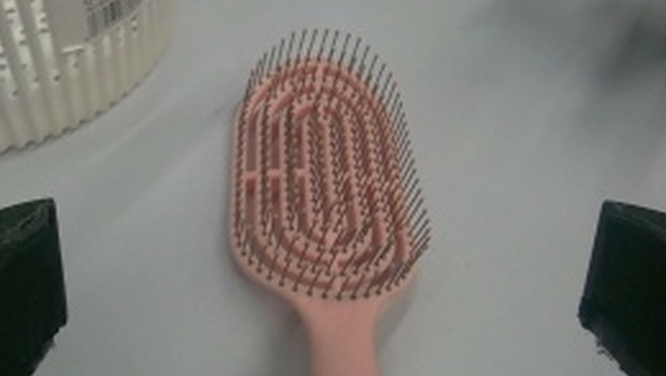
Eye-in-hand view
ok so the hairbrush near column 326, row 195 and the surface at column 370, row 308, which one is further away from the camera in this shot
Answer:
the hairbrush near column 326, row 195
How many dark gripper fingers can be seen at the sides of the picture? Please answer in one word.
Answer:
Two
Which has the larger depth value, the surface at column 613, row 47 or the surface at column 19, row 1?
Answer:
the surface at column 613, row 47
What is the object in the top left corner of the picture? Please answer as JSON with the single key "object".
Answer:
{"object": "basket"}
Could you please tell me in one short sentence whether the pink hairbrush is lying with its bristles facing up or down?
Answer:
The hairbrush is lying with its bristles facing up.
